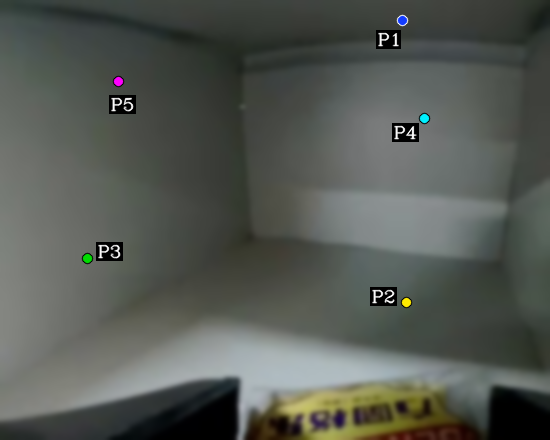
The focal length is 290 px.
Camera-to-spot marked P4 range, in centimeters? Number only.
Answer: 23.1
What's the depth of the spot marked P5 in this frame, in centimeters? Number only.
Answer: 20.4
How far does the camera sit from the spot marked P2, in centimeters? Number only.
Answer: 19.5
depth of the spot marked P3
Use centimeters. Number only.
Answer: 20.1
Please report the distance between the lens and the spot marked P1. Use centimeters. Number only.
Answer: 17.6
